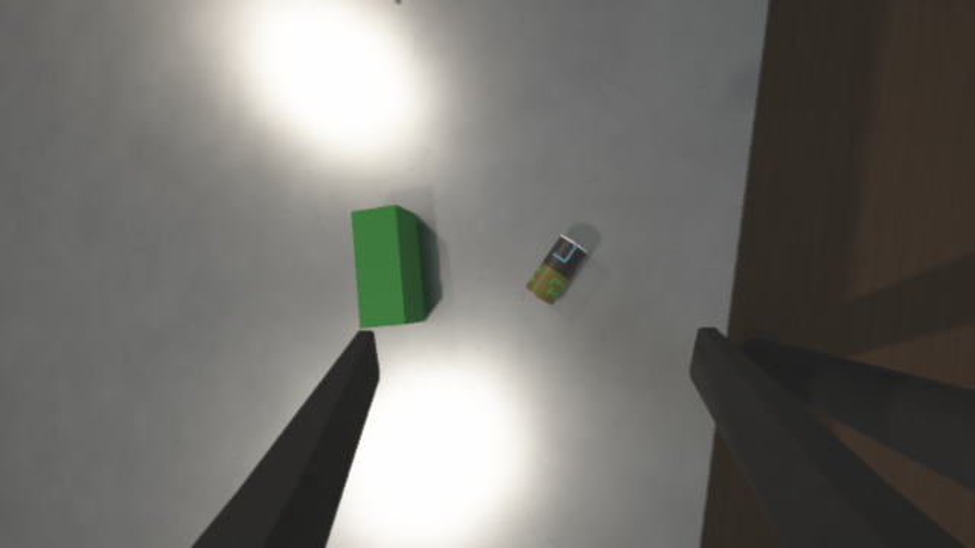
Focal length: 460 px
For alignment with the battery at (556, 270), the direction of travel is right.
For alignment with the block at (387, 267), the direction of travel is left.
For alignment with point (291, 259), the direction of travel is left.
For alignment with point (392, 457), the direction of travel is left.
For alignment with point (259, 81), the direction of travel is left.
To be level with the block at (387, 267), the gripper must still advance 21.7 cm.
